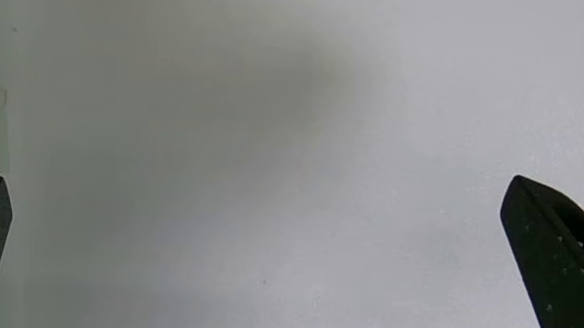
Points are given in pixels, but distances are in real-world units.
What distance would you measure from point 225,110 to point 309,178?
3.9 centimetres

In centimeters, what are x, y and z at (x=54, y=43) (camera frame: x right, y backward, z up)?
(-8.7, -23.2, 4.4)

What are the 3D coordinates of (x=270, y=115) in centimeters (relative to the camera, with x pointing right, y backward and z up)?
(-0.9, -23.8, 1.7)

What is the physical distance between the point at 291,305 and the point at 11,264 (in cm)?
10.6

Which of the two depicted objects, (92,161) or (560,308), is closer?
(560,308)

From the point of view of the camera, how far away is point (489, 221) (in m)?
0.243

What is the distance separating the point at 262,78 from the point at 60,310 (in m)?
0.114

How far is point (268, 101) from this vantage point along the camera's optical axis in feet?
0.780

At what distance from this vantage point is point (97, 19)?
0.234 m

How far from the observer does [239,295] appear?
23.6 cm

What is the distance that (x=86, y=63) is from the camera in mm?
233

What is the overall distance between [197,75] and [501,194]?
11.7cm

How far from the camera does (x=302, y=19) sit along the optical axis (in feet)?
0.785

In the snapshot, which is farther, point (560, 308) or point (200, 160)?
point (200, 160)

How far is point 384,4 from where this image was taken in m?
0.241

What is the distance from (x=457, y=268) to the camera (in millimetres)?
242

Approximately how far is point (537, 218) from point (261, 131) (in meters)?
0.134

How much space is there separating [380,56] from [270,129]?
0.047 m

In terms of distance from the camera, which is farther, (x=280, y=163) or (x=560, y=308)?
(x=280, y=163)

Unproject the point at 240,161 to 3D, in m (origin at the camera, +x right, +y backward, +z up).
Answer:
(-0.020, -0.237, 0.001)

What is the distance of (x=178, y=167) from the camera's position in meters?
0.235
